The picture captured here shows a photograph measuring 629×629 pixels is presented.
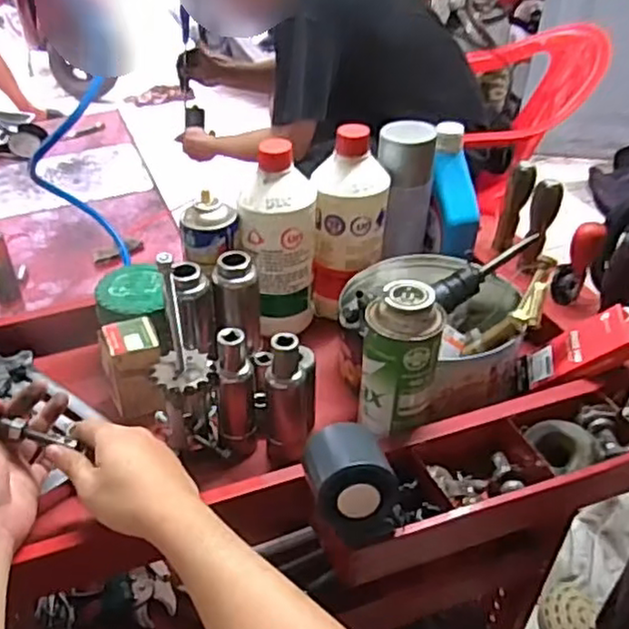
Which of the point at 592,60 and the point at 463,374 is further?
the point at 592,60

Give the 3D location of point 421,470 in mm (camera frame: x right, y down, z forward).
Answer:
(91, 142, 601)

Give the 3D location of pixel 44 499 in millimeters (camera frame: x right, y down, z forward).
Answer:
(-258, 176, 594)

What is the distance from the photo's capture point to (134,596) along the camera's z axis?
2.698 ft

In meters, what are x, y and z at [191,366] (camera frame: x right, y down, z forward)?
(-0.118, 0.050, 0.610)

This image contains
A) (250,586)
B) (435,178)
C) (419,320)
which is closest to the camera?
(250,586)

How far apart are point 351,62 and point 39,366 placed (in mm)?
981

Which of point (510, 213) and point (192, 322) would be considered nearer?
point (192, 322)

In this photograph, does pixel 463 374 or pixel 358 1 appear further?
pixel 358 1

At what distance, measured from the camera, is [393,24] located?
1.474 m

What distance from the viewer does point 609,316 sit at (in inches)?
27.54

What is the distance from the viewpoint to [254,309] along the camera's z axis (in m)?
0.722

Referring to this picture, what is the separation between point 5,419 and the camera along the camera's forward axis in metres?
0.547

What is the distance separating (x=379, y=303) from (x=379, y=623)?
0.513 metres

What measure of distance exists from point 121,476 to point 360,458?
184 millimetres

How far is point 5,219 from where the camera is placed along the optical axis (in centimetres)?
223.0

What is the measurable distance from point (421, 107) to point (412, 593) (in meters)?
1.022

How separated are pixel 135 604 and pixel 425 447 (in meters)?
0.443

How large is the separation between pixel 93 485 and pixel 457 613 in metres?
0.817

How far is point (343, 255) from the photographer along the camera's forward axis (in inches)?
31.26

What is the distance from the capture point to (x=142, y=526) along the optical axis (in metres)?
0.480

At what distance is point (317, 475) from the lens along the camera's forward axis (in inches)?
18.93

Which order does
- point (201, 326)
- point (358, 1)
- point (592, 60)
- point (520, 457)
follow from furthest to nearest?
point (592, 60)
point (358, 1)
point (201, 326)
point (520, 457)
